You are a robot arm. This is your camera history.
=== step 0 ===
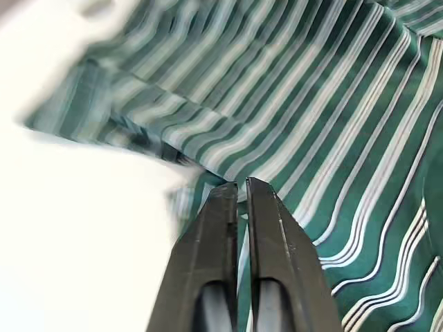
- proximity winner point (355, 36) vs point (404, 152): point (404, 152)
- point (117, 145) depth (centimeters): 21.7
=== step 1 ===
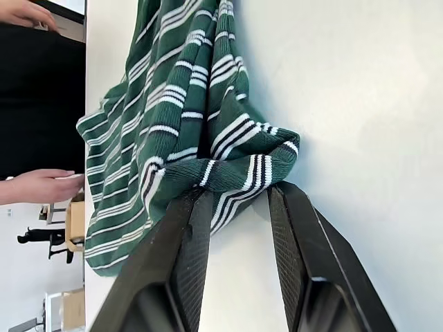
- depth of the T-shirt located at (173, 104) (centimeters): 10.8
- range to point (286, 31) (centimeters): 10.4
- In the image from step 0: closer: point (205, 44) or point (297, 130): point (297, 130)
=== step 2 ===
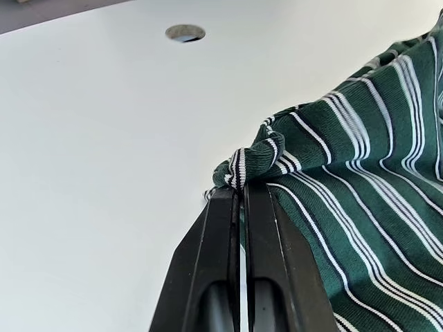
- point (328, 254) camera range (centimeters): 10.3
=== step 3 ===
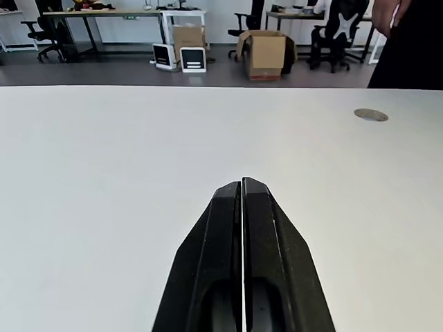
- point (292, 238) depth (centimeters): 6.3
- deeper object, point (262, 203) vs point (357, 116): point (357, 116)
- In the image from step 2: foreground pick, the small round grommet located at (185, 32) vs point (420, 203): point (420, 203)
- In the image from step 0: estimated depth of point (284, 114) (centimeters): 21.3
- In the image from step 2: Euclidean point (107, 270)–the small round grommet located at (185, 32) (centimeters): 32.9
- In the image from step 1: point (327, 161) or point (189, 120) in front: point (327, 161)
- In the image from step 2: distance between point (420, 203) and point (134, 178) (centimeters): 20.1
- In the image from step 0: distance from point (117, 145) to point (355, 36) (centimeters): 27.5
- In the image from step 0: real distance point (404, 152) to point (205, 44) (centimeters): 23.6
